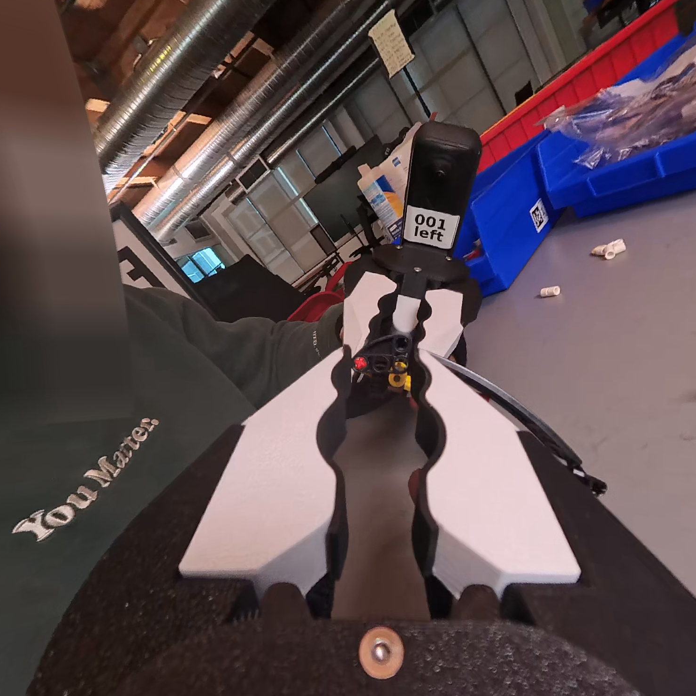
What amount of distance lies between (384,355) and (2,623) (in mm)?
222

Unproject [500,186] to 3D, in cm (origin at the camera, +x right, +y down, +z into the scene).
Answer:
(17.3, -17.7, 42.8)

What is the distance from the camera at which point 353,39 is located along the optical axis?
15.975 feet

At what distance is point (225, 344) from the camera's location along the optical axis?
0.461 metres

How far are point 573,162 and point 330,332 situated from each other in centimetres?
36.9

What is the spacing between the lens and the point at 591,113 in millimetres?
436

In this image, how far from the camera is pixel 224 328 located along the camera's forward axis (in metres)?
0.472

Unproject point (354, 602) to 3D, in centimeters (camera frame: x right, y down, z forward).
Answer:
(0.4, 14.0, 19.3)

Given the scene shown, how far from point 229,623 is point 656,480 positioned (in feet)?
0.567

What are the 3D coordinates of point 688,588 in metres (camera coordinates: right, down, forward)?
(0.113, 0.079, 0.106)

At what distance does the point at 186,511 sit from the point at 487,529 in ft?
0.188

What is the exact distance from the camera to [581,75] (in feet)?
2.204

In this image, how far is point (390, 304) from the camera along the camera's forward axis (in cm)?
24.9

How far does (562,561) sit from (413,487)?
16.9cm

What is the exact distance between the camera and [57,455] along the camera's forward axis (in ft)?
0.832

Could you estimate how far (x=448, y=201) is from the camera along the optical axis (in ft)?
0.890

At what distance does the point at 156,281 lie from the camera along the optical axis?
0.810m

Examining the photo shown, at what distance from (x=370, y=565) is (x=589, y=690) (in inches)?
7.50
